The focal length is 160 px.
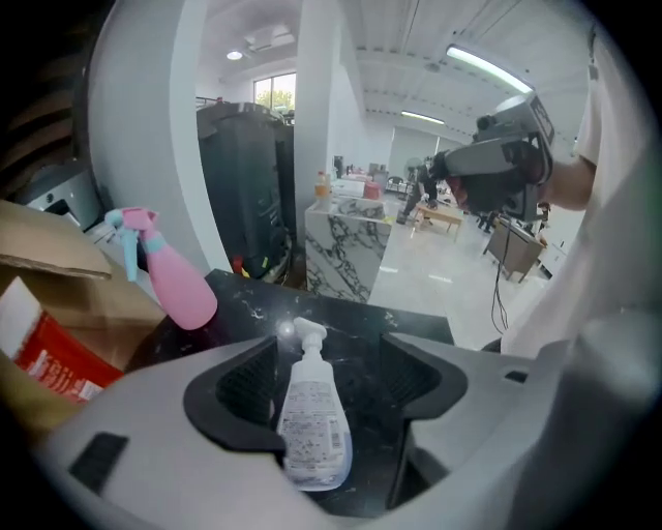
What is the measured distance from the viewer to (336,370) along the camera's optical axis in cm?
17.7

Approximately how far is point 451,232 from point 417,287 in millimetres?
2546

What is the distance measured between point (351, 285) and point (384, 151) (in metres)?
5.221

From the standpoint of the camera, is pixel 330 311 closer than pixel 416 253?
Yes

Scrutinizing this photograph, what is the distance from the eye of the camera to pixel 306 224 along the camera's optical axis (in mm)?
848

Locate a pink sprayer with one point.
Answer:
(171, 278)

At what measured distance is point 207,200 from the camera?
1.445ft

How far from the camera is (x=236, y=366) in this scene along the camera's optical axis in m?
0.053

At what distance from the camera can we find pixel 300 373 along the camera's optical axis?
0.439ft

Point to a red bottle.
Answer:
[48, 357]

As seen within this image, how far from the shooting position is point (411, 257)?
2254mm

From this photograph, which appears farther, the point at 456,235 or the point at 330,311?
the point at 456,235

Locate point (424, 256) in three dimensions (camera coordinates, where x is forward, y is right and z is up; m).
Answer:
(2.300, 1.527, 0.096)

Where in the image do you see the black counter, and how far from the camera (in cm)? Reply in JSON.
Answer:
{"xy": [258, 300], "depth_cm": 25.7}

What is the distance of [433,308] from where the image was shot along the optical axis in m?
1.503

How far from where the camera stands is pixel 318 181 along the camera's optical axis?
752mm

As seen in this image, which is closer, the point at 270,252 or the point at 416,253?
the point at 270,252

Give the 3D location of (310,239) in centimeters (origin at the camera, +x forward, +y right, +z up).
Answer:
(90.3, -11.5, 13.2)

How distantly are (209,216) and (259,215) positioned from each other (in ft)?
1.137

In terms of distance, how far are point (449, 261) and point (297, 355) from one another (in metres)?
2.886
